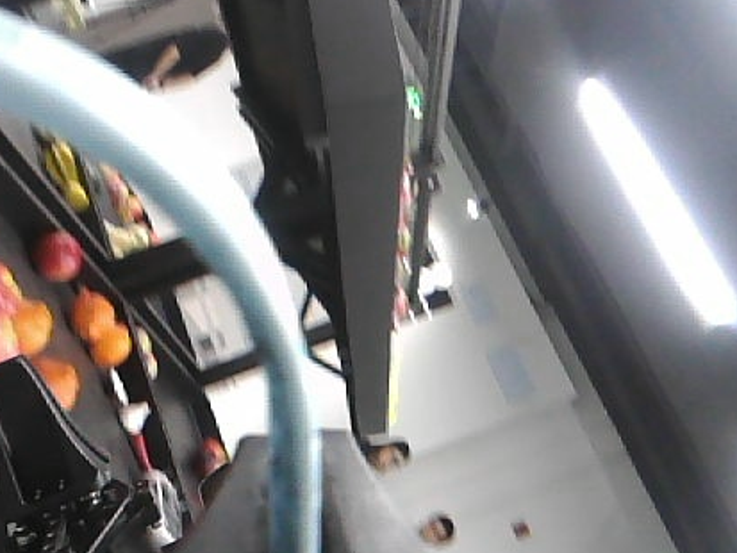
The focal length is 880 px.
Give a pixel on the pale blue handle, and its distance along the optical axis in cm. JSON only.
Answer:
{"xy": [106, 115], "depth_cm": 5.6}

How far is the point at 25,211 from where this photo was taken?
1683mm

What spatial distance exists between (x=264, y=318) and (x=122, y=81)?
0.87 inches

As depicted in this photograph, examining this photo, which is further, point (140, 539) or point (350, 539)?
point (140, 539)

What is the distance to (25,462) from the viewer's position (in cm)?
41.8

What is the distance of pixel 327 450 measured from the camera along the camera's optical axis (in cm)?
11.7

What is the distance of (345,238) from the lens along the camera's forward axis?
1.420m

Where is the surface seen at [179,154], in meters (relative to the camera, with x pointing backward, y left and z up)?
(-0.062, 0.014, 0.009)

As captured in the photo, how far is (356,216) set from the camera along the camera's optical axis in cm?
140.6

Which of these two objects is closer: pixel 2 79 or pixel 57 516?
pixel 2 79

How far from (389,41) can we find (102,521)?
80.8cm

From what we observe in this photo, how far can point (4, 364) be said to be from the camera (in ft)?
1.372

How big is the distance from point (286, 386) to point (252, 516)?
1.7 centimetres

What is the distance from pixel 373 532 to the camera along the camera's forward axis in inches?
3.55

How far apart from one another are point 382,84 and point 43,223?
3.078 ft

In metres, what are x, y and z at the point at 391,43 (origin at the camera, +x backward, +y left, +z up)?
(-1.079, -0.028, 0.284)

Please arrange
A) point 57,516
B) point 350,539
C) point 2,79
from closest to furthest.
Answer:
point 2,79
point 350,539
point 57,516

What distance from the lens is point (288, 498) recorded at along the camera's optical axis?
0.331ft
